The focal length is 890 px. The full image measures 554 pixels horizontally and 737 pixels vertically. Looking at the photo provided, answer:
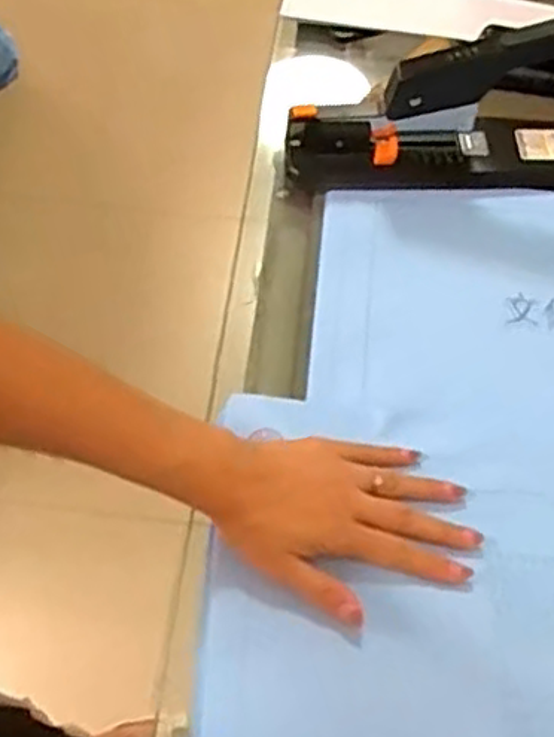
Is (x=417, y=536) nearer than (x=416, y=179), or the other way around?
(x=417, y=536)

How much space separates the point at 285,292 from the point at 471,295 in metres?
0.15

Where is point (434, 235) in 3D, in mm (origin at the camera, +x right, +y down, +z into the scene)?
(134, -115, 748)

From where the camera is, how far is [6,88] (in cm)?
201.9

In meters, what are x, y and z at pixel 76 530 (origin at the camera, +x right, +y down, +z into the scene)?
(-0.345, 0.267, 1.629)

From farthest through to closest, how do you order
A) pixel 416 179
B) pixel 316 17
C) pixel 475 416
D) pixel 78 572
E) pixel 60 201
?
pixel 60 201 > pixel 78 572 > pixel 316 17 > pixel 416 179 > pixel 475 416

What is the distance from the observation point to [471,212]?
757 millimetres

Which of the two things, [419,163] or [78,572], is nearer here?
[419,163]

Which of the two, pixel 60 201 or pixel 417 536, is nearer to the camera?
pixel 417 536

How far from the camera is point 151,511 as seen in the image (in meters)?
1.62

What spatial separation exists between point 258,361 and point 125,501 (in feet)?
3.12

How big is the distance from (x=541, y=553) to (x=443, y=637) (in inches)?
3.82

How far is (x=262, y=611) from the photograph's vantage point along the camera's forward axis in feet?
1.98

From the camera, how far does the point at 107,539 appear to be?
1625 millimetres

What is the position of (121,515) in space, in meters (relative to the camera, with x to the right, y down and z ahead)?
(-0.268, 0.243, 1.625)

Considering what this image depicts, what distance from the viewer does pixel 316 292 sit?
0.72 m

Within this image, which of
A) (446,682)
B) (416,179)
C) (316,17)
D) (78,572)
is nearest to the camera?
(446,682)

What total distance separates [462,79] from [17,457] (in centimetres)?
118.8

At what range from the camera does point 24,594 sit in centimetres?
161.0

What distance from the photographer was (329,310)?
28.30 inches

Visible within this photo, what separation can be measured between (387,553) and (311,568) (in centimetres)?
5.1

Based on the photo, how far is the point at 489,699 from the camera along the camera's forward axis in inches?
22.81

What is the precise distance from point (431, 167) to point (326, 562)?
354 mm
